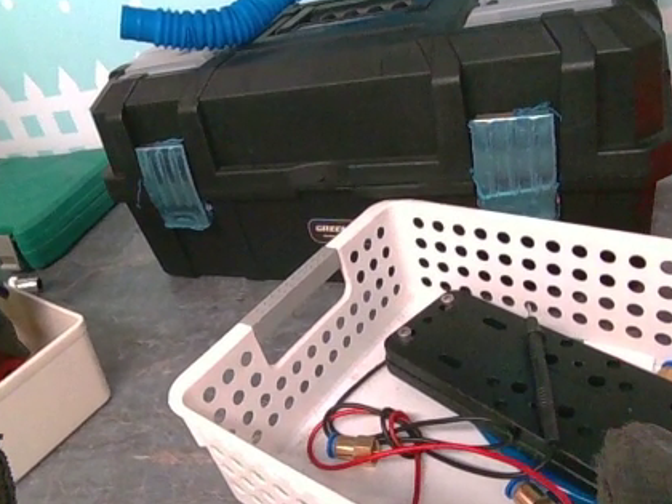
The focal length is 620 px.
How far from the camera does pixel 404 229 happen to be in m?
0.422

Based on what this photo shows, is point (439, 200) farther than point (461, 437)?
Yes

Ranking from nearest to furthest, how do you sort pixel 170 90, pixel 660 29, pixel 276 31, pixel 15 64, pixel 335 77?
1. pixel 660 29
2. pixel 335 77
3. pixel 170 90
4. pixel 276 31
5. pixel 15 64

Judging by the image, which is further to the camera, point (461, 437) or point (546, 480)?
point (461, 437)

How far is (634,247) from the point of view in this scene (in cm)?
33.5

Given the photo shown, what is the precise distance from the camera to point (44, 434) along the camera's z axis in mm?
392

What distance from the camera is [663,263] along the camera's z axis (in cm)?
33.4

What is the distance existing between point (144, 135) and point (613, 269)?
1.076 feet

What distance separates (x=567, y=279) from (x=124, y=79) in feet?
1.142

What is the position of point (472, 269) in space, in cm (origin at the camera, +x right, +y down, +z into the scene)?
(8.7, 1.1, 40.7)

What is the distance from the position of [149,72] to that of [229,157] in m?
0.095

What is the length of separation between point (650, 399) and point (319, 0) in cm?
39.0

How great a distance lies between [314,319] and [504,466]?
7.13 inches

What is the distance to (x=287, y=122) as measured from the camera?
1.357 feet

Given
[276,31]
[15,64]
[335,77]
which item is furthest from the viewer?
[15,64]

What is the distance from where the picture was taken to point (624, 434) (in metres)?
0.091

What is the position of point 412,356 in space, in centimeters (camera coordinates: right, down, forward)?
(4.4, 6.1, 37.1)

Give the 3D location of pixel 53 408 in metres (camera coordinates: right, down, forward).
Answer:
(-0.186, 0.103, 0.394)

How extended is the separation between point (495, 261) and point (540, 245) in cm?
3.3

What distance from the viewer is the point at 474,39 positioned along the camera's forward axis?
1.202 feet

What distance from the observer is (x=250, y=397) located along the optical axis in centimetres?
34.3

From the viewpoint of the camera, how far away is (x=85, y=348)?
40.6 cm

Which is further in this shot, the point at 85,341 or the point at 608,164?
the point at 85,341
